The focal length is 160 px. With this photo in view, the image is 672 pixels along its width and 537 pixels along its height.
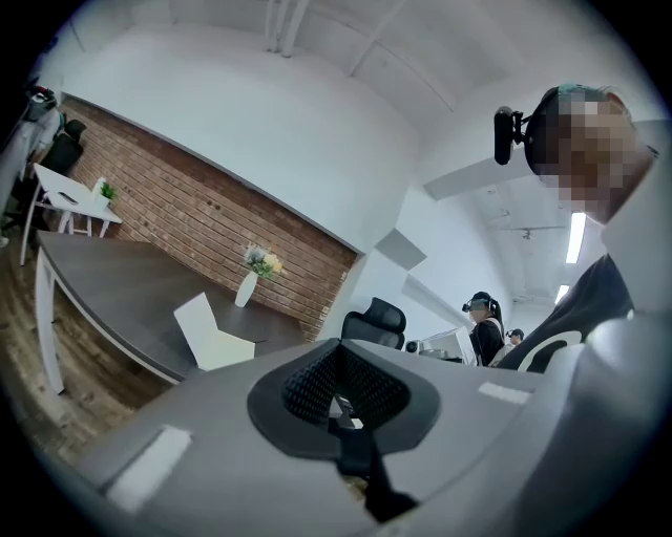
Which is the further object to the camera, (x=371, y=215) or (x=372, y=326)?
(x=371, y=215)

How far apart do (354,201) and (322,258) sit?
47.0 cm

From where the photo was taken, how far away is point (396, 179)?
4.017 ft

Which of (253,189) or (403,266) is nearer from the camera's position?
(253,189)

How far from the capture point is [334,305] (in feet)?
3.858

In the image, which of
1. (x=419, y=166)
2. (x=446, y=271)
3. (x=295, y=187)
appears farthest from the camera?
(x=446, y=271)

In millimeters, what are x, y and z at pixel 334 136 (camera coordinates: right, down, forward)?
(-28, -984, 1009)

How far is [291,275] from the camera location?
1076 mm

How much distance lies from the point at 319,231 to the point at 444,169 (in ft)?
3.410

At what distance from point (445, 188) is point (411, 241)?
1.747 ft

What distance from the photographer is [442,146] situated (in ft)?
3.390

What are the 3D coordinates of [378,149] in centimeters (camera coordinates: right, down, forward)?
(34.6, -100.2, 115.9)

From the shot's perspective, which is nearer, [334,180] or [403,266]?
[334,180]

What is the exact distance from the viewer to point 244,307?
0.791 m

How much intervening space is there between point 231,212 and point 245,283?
503mm

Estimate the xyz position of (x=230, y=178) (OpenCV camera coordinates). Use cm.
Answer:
(-72.6, -59.2, 87.2)

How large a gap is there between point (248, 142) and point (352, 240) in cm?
96.8

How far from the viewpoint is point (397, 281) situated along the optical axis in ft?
3.924

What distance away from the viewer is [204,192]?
811 millimetres

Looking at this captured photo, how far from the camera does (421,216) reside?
3.499 ft

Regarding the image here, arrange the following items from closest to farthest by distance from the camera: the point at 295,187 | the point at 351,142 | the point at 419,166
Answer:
1. the point at 295,187
2. the point at 351,142
3. the point at 419,166

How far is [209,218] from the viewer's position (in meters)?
0.843

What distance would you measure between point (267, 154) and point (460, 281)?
231.9 cm
